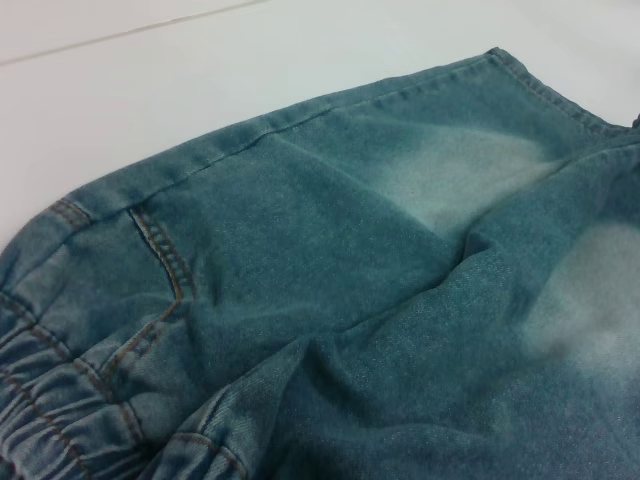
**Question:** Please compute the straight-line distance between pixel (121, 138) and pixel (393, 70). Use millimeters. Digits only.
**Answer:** 231

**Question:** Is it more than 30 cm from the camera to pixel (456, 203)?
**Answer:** yes

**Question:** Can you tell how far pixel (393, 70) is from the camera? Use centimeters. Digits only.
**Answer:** 48.3

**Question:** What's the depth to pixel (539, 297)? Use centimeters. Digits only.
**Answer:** 33.5

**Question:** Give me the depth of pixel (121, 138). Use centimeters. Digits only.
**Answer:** 34.9

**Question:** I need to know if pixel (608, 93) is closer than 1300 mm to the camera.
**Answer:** yes

